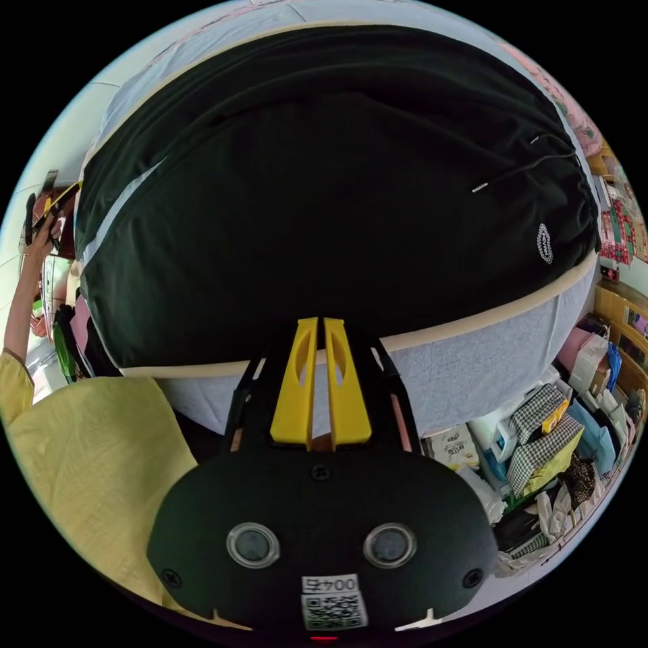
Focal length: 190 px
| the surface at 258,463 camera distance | 1.8 inches |
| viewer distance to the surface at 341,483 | 1.6 inches |
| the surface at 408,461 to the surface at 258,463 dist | 1.8 inches |
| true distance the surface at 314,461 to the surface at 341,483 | 0.4 inches |
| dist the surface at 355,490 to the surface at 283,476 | 0.8 inches |
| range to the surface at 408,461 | 1.8 inches |
